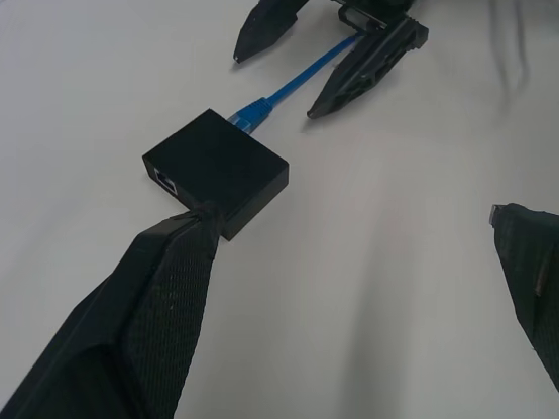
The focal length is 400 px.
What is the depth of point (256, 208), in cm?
19.2
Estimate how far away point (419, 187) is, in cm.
21.3
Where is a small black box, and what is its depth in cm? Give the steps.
Pixel: (209, 162)
Edges: (175, 134), (263, 206)
Size in the image = √((263 - 175)² + (206 - 134)²) = 114 px
True size ≈ 5.7 cm
Depth = focal length · true size / size in the image = 400 · 5.7 / 114 = 20.0 cm
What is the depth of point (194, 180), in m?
0.18
